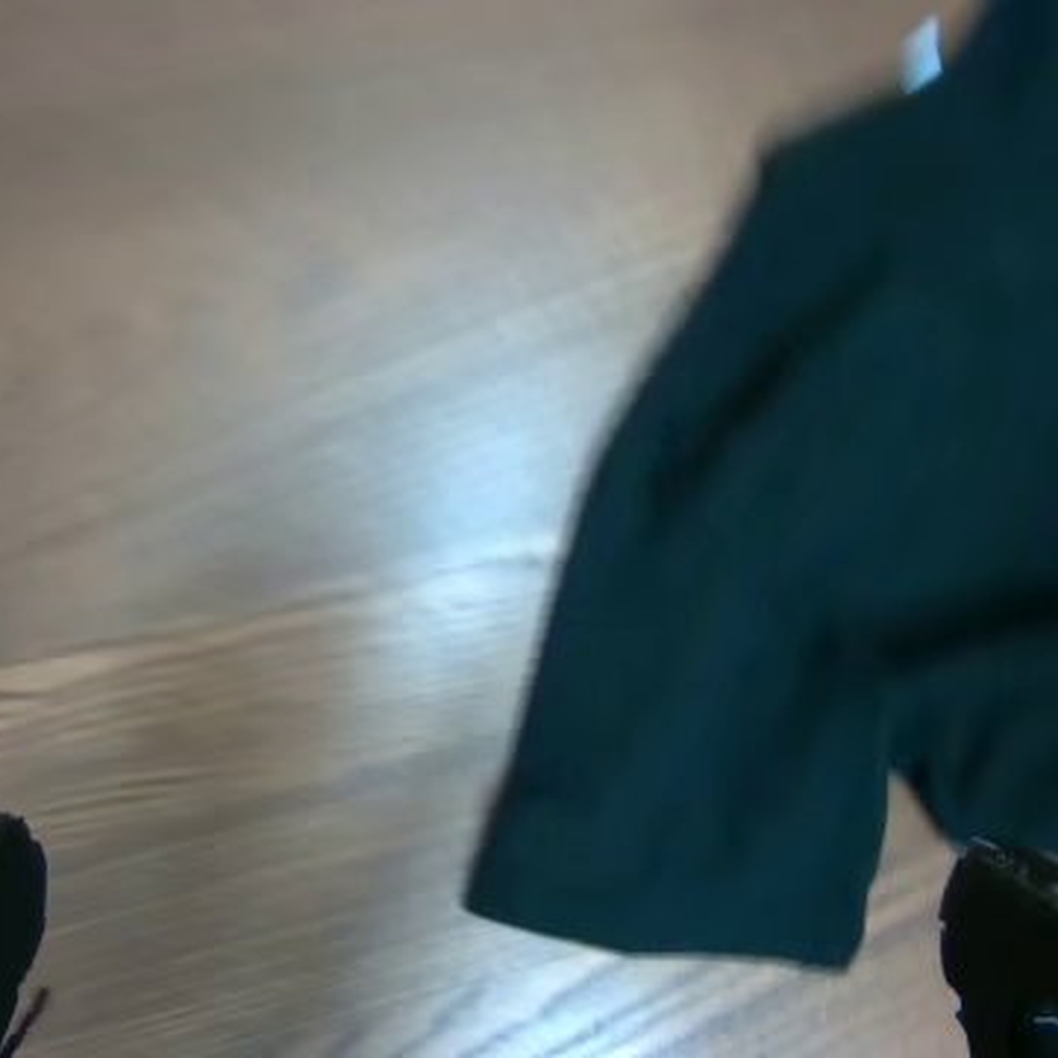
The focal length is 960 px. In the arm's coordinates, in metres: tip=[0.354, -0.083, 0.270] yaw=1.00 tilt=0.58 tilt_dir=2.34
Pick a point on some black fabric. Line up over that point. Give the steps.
Black fabric: pixel (1003, 553)
Spot straight below the gripper: (393, 692)
Error right in the image ≈ 0.259 m
Error up in the image ≈ 0.057 m
Image right, in the arm's axes = (cos(yaw), sin(yaw)) = (cos(1.00), sin(1.00)) = (0.540, 0.841)
Image up, in the arm's axes = (-sin(yaw), cos(yaw)) = (-0.841, 0.540)
Move = error right × image right + error up × image up = 0.259 × (0.540, 0.841) + 0.057 × (-0.841, 0.540) = (0.092, 0.249) m
New position = tip + move = (0.354, -0.083) + (0.092, 0.249) = (0.446, 0.166) m
Distance to move = √(0.092² + 0.249²) = 0.265 m
Lined up already (within 0.02 m)? 0.265 ≥ 0.02, so no
